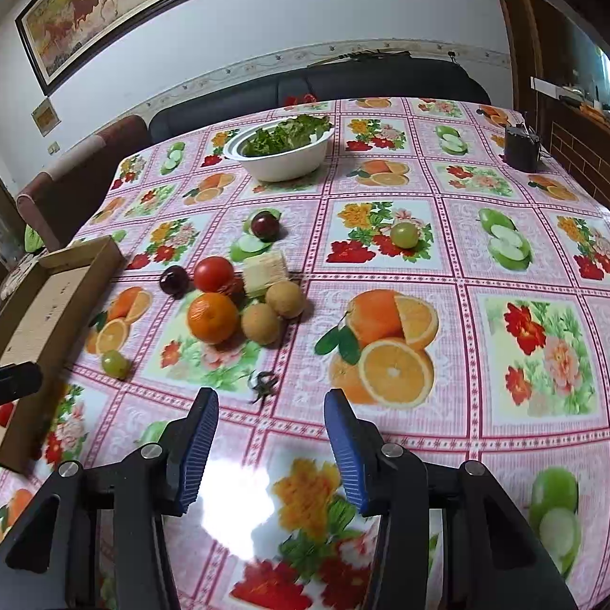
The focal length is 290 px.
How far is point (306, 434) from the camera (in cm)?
15.2
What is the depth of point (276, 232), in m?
0.276
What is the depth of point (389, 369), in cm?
16.2
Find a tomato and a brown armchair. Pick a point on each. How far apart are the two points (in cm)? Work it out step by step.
Tomato: pixel (213, 273), depth ≈ 22.6 cm
Brown armchair: pixel (66, 192), depth ≈ 107.4 cm
Difference in the image plane ≈ 112.6 cm
Depth difference = 107.4 − 22.6 = 84.8 cm
Straight-line distance = √(difference in the image plane² + depth difference²) = √(112.6² + 84.8²) = 141.0 cm
